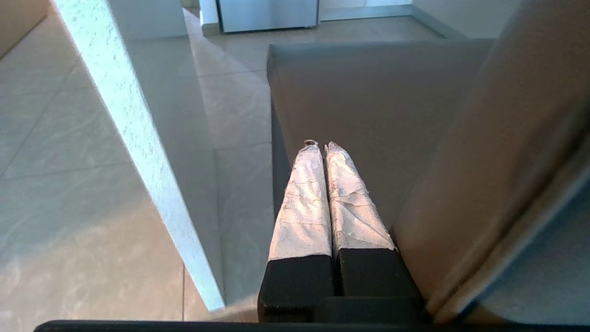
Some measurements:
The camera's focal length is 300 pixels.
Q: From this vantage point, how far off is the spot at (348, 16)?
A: approx. 2106 millimetres
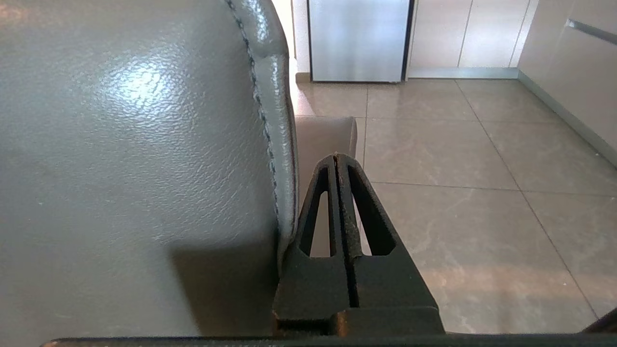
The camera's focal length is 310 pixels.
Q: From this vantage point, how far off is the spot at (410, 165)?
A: approx. 1359 millimetres
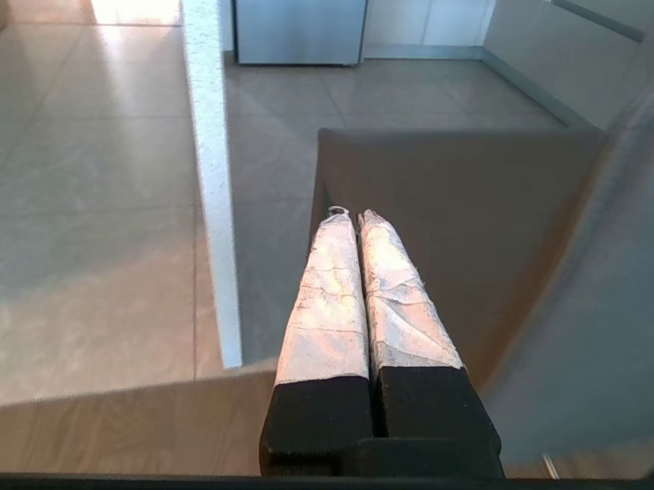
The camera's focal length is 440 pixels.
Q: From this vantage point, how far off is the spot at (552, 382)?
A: approx. 243 millimetres
